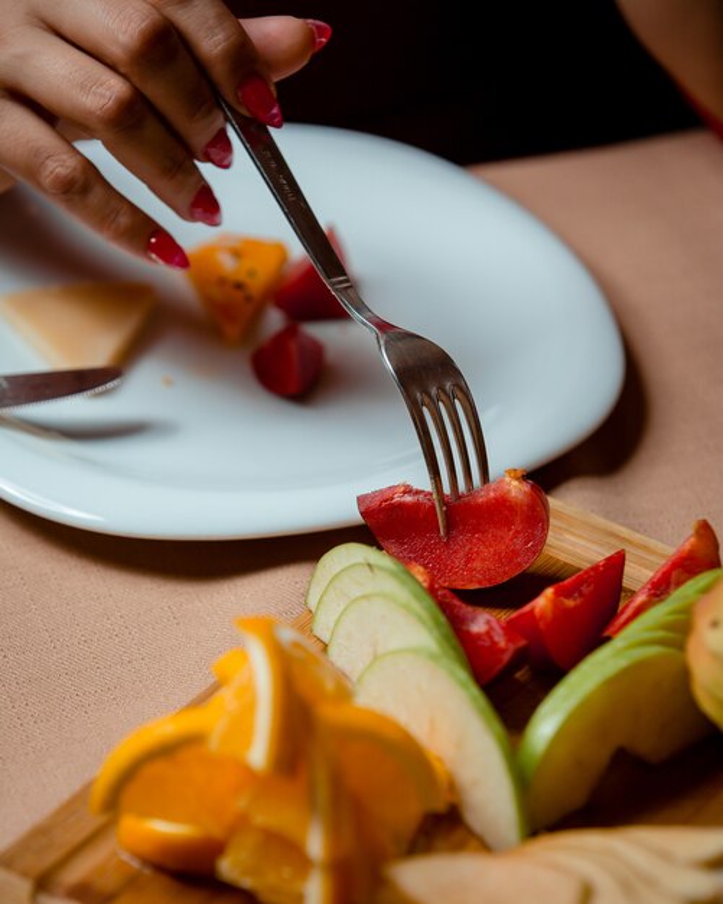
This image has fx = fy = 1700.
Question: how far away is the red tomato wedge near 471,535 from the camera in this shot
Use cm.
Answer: Looks like 51.9 centimetres.

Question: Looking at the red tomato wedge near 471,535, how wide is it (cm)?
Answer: About 2.8 centimetres across.

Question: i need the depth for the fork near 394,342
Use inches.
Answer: Estimated at 21.9 inches.

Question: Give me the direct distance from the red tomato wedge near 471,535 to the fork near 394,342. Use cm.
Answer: That's roughly 7.4 centimetres.

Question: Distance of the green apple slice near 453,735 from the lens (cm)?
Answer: The depth is 43.0 centimetres.

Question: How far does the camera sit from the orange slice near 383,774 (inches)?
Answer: I'd estimate 16.4 inches.

